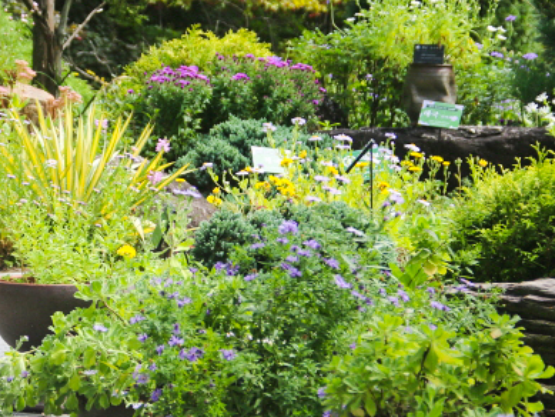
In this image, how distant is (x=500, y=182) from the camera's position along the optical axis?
631 cm

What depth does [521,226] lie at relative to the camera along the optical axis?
5988mm

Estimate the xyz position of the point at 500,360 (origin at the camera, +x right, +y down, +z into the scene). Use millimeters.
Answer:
(564, 386, 3175)

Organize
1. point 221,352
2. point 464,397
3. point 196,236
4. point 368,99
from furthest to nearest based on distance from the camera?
point 368,99
point 196,236
point 221,352
point 464,397

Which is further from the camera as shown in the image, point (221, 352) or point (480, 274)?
point (480, 274)

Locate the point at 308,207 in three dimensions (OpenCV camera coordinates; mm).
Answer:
(127, -2, 5088)

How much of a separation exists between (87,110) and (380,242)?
596 cm

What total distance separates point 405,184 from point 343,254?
12.3 ft

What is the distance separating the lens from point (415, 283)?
3671 mm

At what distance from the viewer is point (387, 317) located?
127 inches

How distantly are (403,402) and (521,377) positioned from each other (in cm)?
31

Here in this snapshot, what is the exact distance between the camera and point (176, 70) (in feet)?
39.3

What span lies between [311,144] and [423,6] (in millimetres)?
3032

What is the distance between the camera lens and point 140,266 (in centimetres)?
537

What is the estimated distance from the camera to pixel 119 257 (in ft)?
20.7

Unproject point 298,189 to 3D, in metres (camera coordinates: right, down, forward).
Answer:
(0.12, -0.10, 6.86)

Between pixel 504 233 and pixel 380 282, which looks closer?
pixel 380 282

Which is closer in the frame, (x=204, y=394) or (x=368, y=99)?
(x=204, y=394)

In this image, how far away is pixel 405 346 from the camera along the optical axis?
125 inches

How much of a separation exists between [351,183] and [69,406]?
3.00m

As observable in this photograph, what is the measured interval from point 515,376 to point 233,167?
6.94m

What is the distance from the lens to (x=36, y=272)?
229 inches

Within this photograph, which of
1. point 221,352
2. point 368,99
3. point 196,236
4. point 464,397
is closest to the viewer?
point 464,397
